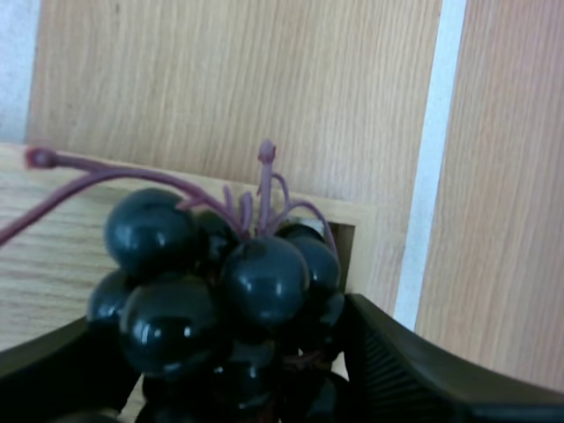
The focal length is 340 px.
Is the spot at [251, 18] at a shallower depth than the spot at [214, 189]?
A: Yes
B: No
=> B
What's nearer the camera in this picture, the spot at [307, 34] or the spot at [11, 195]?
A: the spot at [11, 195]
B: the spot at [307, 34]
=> A
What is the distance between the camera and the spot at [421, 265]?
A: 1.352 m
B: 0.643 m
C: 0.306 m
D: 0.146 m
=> D
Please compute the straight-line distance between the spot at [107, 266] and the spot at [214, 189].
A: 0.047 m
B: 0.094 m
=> A
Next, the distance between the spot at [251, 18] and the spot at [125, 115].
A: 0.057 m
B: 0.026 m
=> A
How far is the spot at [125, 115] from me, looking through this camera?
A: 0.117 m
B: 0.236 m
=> A
